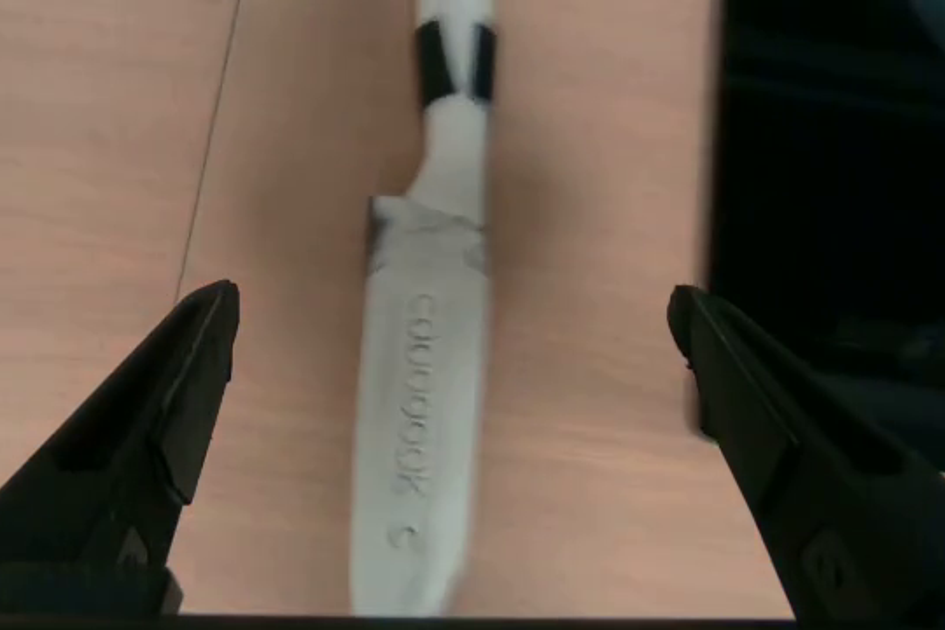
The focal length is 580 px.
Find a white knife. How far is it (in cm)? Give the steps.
Position in the image: (427, 259)
Endpoints: (366, 303), (486, 311)
Size in the image = sqrt((486 - 366)^2 + (311 - 303)^2) = 120 px
True size: about 4.4 cm
Depth = focal length * true size / size in the image = 580 * 4.4 / 120 = 21.3 cm
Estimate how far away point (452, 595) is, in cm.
19.9
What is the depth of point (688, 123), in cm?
23.5
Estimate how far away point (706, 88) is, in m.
0.237
